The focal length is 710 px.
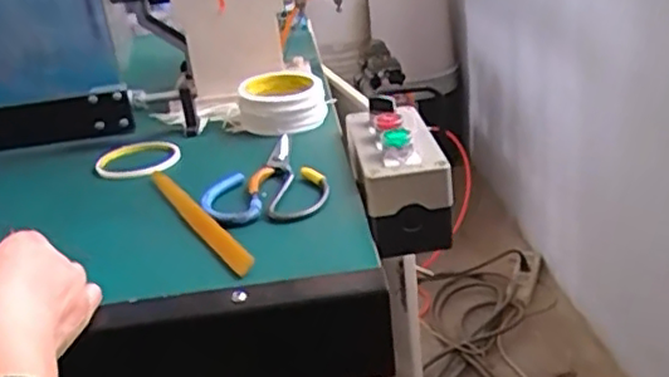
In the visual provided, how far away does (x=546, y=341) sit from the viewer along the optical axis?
1657 mm

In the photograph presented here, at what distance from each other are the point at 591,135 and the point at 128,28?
3.634 feet

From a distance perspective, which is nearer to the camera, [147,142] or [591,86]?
[147,142]

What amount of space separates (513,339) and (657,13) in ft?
2.64

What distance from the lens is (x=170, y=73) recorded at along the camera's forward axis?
3.496ft

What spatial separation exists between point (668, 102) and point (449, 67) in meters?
1.06

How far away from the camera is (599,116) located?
5.299 feet

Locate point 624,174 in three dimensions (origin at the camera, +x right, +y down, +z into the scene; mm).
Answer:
(642, -32, 1569)

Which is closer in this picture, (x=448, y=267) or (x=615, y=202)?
(x=615, y=202)

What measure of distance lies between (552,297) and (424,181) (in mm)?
1284

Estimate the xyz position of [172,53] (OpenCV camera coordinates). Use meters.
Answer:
(-0.241, -0.201, 1.056)

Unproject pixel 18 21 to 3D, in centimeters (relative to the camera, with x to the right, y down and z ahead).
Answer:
(-45.5, -24.0, 102.0)

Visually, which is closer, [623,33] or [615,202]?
[623,33]

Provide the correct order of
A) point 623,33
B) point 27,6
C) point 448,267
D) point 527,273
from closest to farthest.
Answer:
point 27,6 → point 623,33 → point 527,273 → point 448,267

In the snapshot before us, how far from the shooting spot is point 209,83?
889mm

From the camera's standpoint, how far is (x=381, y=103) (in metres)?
0.72

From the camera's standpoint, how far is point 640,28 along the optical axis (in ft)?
4.37

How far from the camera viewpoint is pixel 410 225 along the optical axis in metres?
0.63

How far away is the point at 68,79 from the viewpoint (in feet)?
3.35

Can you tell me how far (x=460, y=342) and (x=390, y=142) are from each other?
3.483 ft

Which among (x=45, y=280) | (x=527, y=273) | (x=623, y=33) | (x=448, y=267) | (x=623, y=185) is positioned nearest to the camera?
(x=45, y=280)

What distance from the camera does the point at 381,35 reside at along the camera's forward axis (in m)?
2.55

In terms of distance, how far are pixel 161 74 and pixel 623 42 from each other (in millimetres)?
918
